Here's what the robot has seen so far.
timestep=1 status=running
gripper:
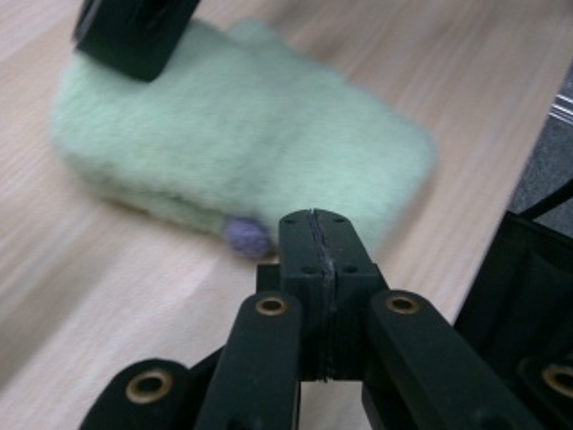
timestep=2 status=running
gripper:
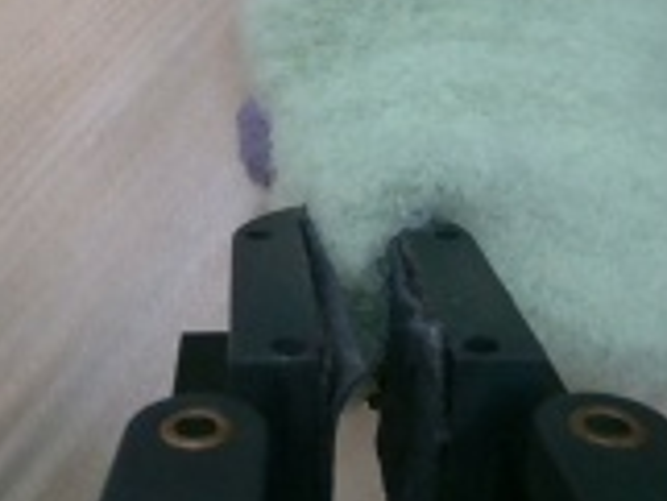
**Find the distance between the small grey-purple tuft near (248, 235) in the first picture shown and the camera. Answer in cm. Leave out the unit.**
11.2

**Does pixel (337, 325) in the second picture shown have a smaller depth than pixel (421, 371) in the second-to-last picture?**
no

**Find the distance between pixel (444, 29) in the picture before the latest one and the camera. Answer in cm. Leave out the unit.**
17.3

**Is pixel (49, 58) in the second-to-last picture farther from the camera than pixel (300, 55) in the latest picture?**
yes

